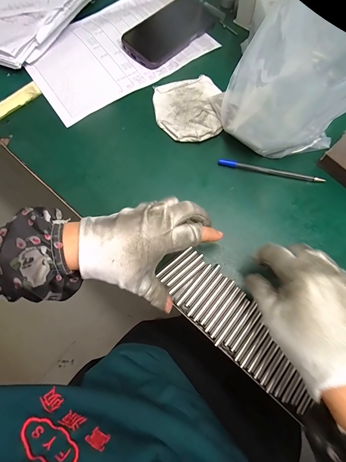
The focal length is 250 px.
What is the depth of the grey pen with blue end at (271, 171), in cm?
34.4
